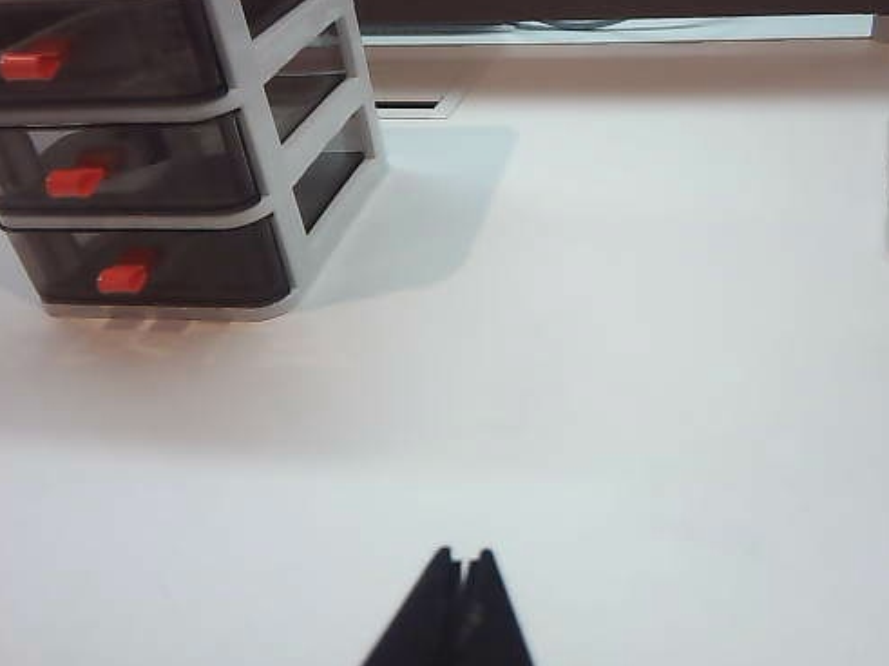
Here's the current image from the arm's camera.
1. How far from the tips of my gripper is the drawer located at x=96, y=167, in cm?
It's 32.0 centimeters.
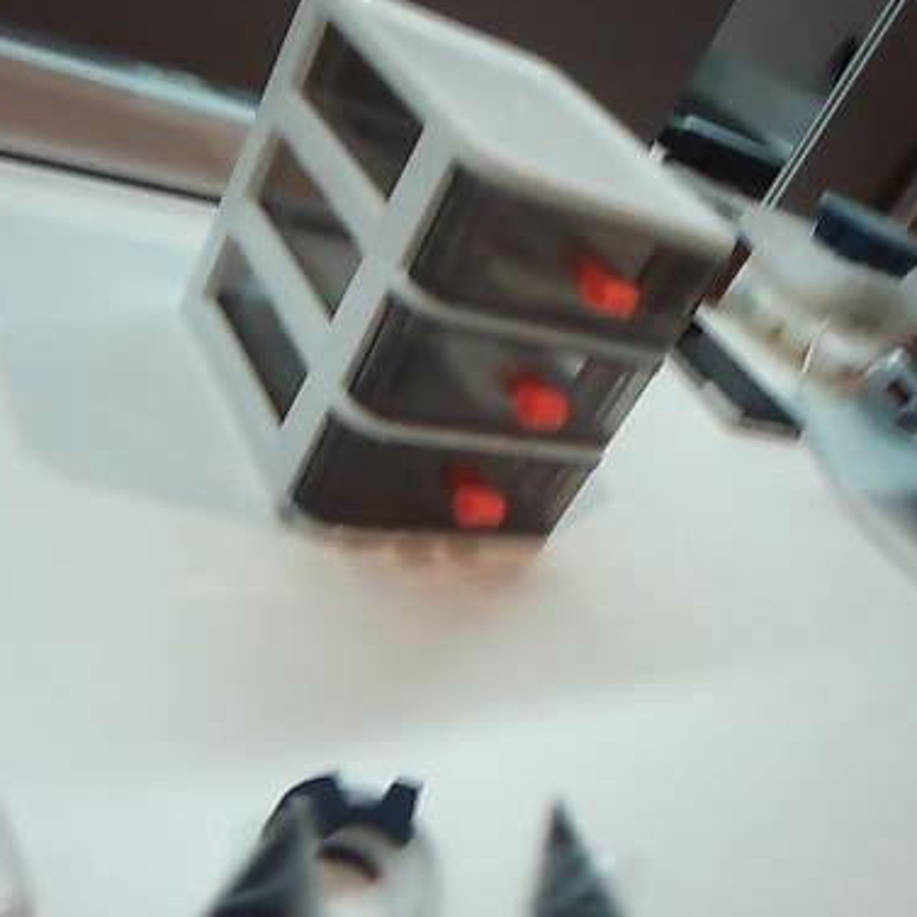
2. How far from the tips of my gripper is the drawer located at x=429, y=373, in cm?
It's 30.8 centimeters.
